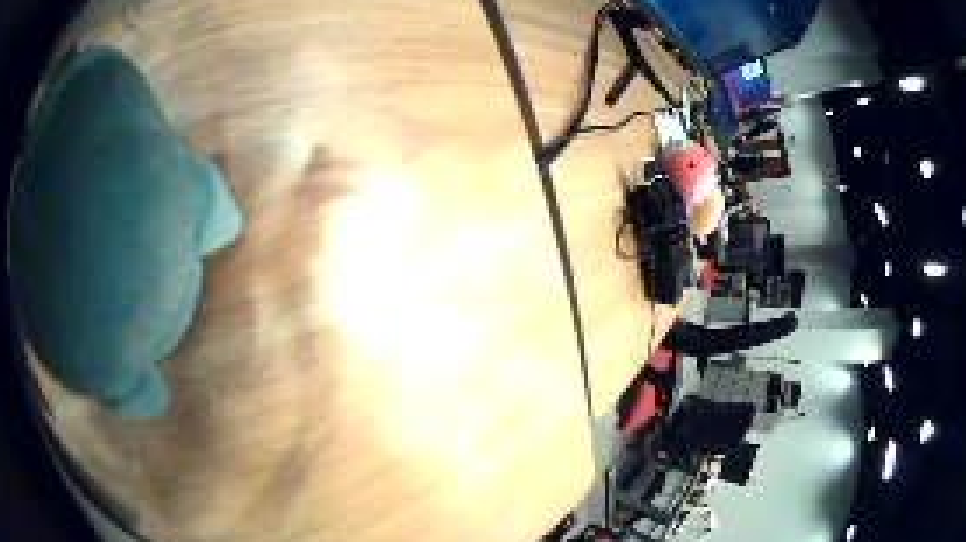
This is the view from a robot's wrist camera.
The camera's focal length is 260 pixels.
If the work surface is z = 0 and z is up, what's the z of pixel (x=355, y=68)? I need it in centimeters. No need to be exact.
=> 0
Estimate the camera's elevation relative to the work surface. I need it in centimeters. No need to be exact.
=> 13
